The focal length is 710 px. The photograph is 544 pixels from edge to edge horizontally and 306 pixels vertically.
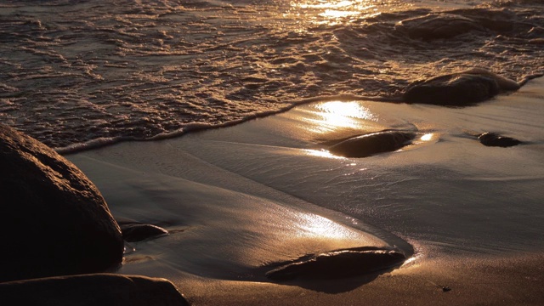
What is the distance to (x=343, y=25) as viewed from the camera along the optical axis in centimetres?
972

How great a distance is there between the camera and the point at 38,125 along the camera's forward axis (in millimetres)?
5926

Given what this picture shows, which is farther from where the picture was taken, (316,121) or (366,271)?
(316,121)

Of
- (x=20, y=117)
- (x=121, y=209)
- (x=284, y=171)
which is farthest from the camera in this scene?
(x=20, y=117)

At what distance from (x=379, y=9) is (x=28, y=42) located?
5.38 m

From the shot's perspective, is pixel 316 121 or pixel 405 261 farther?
pixel 316 121

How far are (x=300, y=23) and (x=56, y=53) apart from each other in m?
3.45

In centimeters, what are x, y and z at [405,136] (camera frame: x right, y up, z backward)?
(105, 13, -554)

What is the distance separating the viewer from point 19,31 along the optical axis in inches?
365

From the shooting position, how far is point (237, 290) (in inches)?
123

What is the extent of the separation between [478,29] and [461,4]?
1.77 metres

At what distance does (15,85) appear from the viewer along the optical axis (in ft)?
22.8

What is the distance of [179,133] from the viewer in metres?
5.88

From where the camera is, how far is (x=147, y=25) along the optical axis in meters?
9.84

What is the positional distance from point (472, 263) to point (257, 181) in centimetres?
170

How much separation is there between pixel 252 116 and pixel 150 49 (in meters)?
2.72

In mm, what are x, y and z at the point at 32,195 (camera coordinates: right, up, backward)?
(-1085, -195, -3219)

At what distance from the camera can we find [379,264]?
11.0 ft

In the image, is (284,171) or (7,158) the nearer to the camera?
(7,158)

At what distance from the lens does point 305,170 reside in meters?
4.87

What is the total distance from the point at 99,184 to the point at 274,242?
1475 mm

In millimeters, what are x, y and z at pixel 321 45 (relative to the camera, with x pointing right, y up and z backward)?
(612, 1324, -8742)

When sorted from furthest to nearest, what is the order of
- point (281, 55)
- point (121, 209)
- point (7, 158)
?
point (281, 55) → point (121, 209) → point (7, 158)
